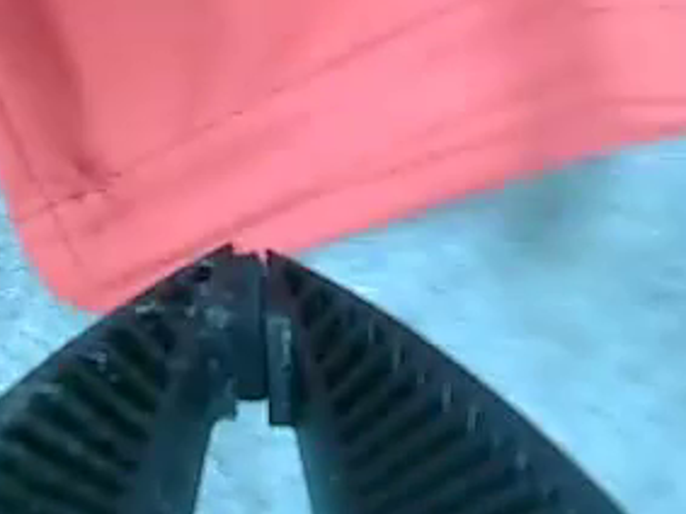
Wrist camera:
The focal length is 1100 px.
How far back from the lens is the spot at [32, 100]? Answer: Roughly 189 mm.
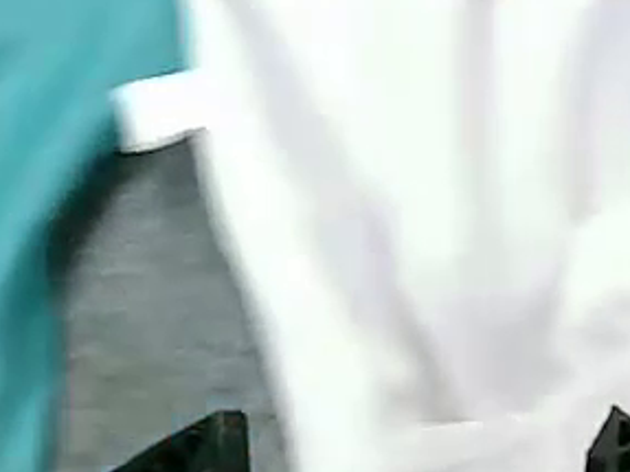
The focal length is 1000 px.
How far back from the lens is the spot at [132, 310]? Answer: Roughly 216 mm.
